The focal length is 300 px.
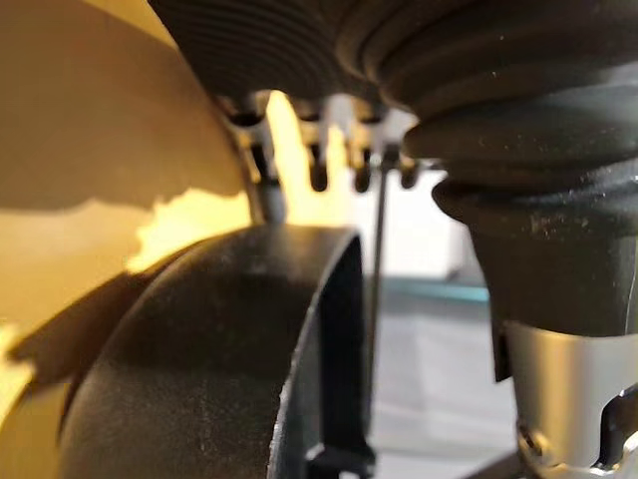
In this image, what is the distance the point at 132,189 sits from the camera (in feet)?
0.261

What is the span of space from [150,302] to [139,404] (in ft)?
0.092

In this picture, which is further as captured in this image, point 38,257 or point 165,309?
point 165,309

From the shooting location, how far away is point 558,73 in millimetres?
46

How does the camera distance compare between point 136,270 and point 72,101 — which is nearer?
point 72,101

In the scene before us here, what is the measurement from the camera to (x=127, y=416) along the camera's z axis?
0.228ft

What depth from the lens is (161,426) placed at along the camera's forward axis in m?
0.067

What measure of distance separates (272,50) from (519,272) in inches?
3.01

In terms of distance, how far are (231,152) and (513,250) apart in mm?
111

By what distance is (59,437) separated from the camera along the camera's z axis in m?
0.072

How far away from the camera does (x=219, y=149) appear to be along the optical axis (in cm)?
11.9

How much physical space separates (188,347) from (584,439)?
0.351ft

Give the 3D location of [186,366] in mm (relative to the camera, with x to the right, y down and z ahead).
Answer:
(-34, 28, 73)

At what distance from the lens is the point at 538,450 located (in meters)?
0.089

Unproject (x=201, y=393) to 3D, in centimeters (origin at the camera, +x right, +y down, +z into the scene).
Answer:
(-2.9, 3.3, 7.0)

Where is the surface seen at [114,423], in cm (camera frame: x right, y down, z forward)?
(-4.9, 4.0, 7.0)

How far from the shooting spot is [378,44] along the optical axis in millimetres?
61

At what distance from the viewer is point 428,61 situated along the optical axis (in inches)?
2.19

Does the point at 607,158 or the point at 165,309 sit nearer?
the point at 607,158

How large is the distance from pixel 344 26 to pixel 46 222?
0.071 meters

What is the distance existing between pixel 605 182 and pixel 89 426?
11.6 cm
